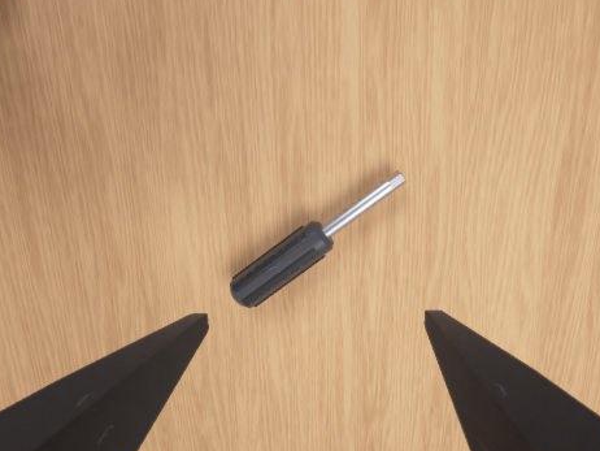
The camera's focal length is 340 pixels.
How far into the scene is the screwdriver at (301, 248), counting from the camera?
approx. 0.215 m
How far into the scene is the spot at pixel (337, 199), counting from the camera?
approx. 0.229 m
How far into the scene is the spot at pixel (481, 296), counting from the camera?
approx. 0.228 m
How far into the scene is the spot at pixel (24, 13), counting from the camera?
approx. 0.234 m
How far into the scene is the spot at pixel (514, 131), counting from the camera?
approx. 0.204 m
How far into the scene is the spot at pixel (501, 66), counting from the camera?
approx. 0.198 m
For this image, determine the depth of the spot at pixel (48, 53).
approx. 0.237 m
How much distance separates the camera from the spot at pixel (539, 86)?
approx. 0.197 m
